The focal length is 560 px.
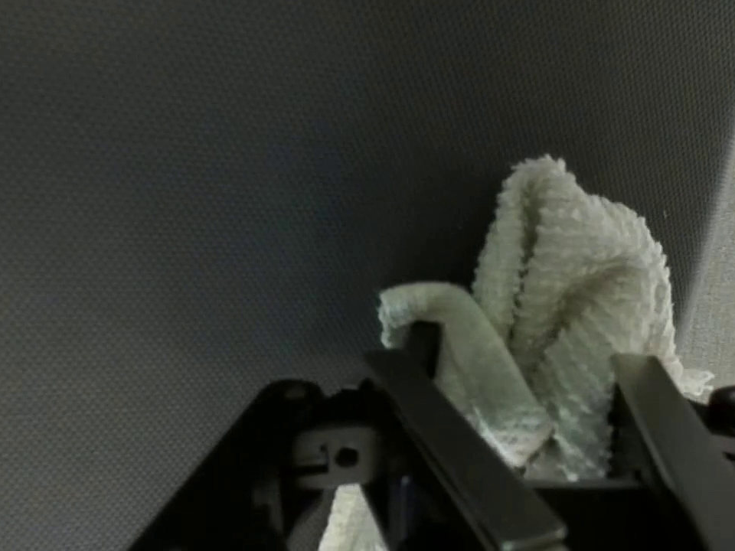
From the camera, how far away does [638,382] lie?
115 millimetres

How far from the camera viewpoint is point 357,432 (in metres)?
0.116

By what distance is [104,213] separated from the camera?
0.129m

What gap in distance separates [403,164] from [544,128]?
0.138 ft

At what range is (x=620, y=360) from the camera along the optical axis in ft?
0.392

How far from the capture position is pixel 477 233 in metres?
0.157

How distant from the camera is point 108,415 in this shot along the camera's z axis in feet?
0.473

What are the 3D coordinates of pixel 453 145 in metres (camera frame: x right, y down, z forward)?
(0.023, -0.034, 0.147)

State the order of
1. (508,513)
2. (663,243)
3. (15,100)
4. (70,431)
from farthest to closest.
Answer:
1. (663,243)
2. (70,431)
3. (15,100)
4. (508,513)

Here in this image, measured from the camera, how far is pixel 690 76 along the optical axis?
0.525 feet

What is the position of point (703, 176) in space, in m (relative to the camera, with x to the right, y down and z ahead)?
(0.106, -0.031, 0.172)

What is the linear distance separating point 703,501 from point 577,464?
3.9 cm

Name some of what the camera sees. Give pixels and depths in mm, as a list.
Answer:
- towel (589, 267): 131 mm

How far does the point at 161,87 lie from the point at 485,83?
0.078m

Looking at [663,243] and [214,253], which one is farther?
[663,243]

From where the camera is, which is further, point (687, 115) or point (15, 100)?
point (687, 115)

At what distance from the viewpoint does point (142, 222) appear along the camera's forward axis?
5.17 inches

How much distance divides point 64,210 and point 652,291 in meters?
0.133
